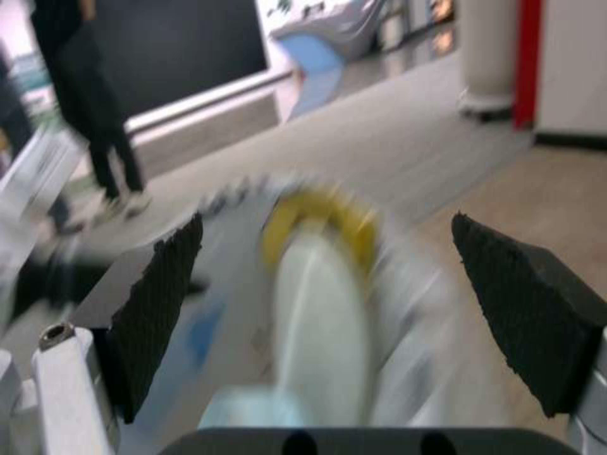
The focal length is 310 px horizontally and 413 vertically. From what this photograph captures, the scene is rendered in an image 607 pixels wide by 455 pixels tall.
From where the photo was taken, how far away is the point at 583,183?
0.857 metres

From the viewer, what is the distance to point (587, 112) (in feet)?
3.453

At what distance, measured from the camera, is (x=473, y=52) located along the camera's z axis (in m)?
1.551

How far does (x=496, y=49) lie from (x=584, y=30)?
0.494m

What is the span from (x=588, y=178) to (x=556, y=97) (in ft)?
1.190

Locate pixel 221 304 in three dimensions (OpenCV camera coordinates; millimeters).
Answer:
(-67, 52, 254)

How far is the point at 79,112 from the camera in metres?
1.821

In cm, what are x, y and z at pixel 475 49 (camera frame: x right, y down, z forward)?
(85.3, -63.5, 153.0)

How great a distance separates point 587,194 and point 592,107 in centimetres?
38.5

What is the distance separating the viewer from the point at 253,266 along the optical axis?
26.0 cm

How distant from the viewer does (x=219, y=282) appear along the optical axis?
9.83 inches

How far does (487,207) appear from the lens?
89.6 cm

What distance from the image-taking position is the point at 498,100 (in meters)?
1.543

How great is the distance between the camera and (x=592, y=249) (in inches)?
26.45

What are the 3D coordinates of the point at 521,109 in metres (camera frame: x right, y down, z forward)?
(0.985, -0.375, 1.394)
